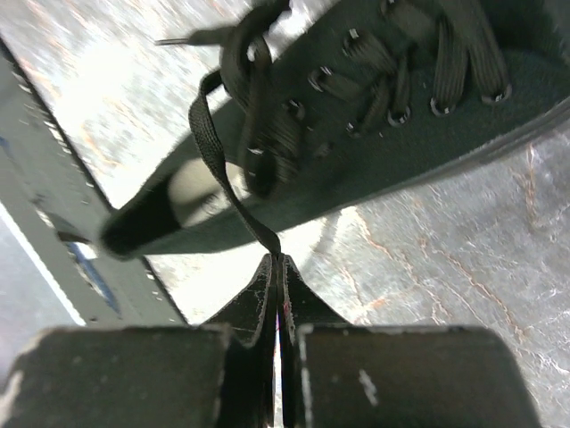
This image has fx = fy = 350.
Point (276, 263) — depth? 5.2 inches
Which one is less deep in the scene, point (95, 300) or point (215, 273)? point (215, 273)
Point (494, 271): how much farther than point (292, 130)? 2.1 inches
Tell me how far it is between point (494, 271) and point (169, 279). 8.6 inches
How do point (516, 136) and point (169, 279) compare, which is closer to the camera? point (516, 136)
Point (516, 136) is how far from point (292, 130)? 3.2 inches
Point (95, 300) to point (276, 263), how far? 9.9 inches
